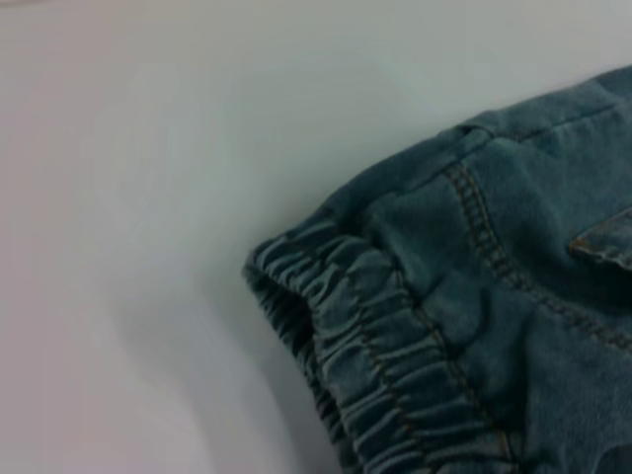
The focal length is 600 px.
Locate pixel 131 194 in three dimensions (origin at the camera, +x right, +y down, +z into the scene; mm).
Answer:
(-69, -18, 236)

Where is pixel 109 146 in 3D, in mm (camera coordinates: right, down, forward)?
(-81, -38, 246)

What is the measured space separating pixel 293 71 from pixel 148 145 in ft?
0.26

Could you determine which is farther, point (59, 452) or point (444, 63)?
point (444, 63)

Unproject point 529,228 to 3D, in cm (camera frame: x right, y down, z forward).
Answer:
(8.9, -0.5, 24.5)

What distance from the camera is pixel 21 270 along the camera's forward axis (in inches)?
8.34

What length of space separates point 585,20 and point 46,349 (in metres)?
0.33

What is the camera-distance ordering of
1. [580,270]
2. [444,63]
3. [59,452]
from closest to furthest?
[59,452] → [580,270] → [444,63]

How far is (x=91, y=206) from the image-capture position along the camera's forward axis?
0.23 m

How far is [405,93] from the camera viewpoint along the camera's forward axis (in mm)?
290

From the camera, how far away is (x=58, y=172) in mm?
236

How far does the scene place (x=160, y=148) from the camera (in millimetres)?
249

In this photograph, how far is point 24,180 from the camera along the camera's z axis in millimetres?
231

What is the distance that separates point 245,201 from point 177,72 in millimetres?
77

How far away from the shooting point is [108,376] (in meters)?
0.20

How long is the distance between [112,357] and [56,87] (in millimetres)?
126

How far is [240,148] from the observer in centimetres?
25.6

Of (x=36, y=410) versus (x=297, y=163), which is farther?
(x=297, y=163)

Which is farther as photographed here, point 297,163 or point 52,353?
point 297,163

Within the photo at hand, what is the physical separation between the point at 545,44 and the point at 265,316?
0.23m

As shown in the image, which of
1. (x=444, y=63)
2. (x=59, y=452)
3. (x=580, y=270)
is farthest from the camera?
(x=444, y=63)

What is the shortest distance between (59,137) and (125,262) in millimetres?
65

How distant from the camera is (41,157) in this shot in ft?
0.78
